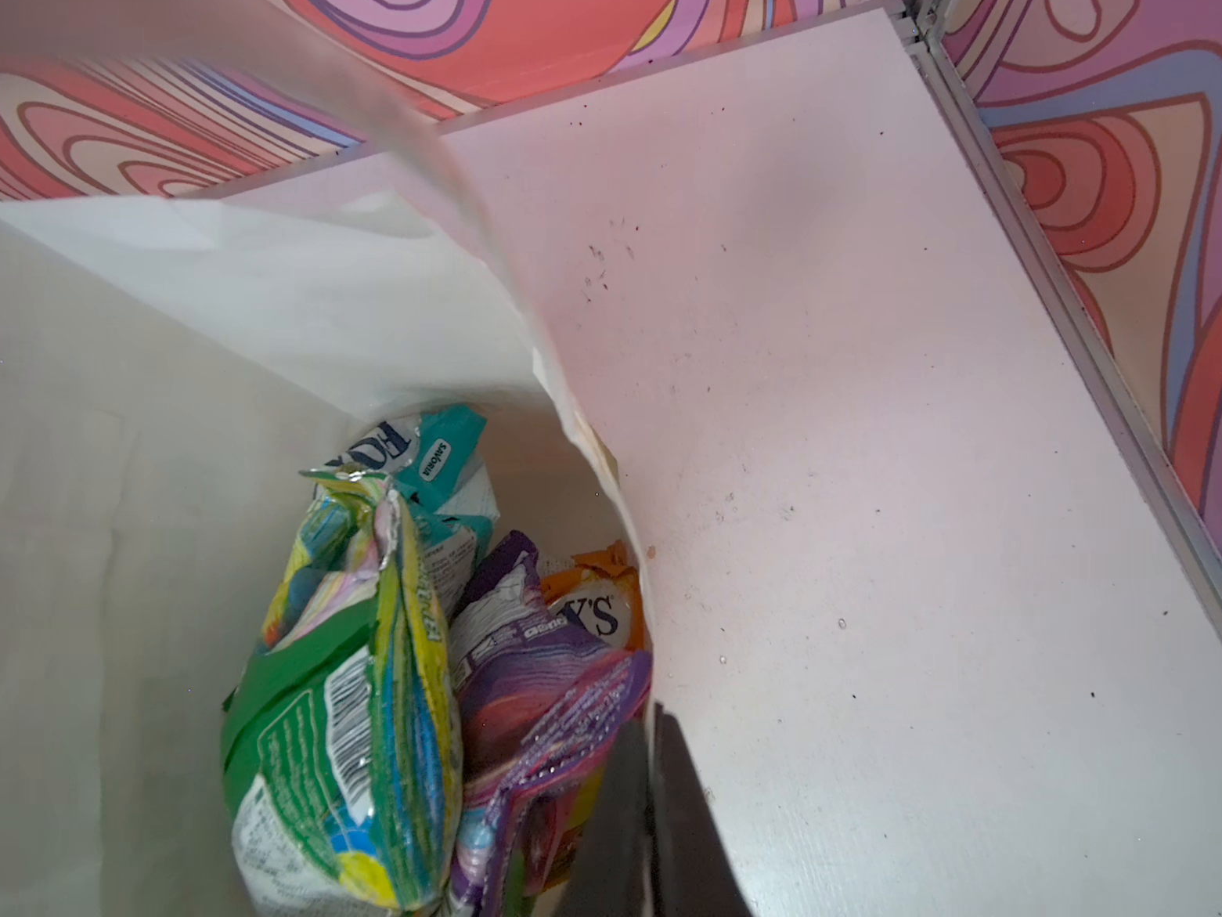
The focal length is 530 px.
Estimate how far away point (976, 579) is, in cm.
33.1
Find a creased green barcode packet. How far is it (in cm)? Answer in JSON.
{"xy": [338, 732], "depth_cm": 14.4}
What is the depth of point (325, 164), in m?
0.491
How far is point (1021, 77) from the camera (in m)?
0.432
